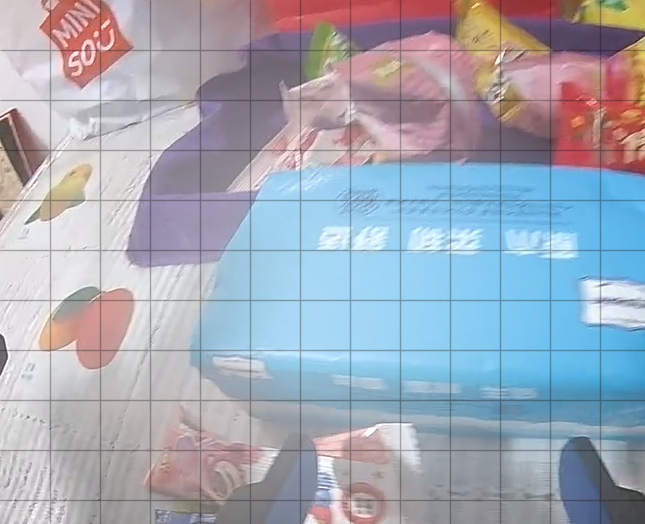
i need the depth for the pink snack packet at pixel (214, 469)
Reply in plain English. I'd estimate 5.8 inches.
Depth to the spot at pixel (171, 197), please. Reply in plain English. 9.4 inches or so.
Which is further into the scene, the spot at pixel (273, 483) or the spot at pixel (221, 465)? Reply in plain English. The spot at pixel (221, 465) is the more distant one.
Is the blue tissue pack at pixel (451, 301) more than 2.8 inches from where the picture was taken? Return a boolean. True
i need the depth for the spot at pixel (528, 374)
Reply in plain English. It's 4.2 inches away.
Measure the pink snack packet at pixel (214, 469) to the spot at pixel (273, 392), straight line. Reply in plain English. I'd say 1.4 inches.
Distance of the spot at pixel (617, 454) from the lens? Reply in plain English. Estimated at 5.1 inches.
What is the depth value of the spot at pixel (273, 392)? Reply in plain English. I'd estimate 5.8 inches.
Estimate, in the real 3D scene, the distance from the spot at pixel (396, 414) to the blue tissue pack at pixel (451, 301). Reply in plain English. Close to 1.7 inches.
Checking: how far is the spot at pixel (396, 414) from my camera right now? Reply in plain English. It's about 5.5 inches away.
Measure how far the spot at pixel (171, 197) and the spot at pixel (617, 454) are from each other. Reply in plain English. It comes to 9.2 inches.
